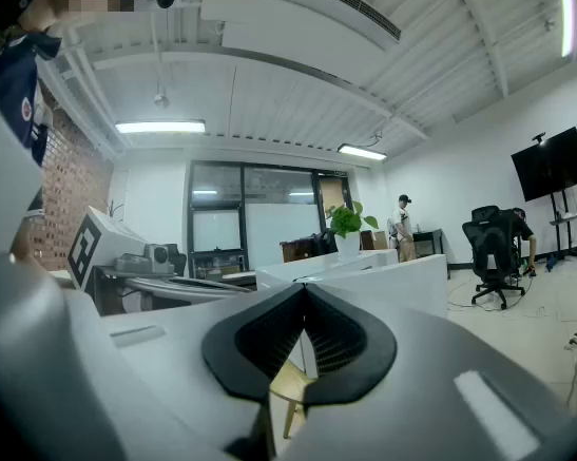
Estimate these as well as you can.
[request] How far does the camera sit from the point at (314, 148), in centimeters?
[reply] 299.4
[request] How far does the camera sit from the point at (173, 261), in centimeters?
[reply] 193.7
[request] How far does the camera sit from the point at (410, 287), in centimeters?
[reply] 26.3
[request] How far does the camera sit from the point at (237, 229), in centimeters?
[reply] 277.8
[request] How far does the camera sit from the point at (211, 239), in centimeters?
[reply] 262.8
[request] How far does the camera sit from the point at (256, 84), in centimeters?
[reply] 146.1
